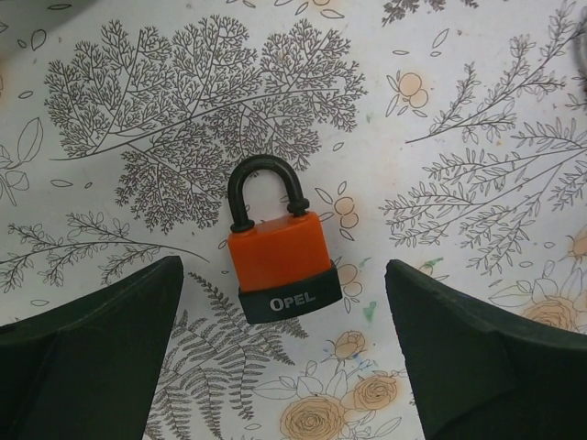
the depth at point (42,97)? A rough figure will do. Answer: 14 cm
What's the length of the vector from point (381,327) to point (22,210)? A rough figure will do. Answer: 19 cm
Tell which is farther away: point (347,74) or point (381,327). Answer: Point (381,327)
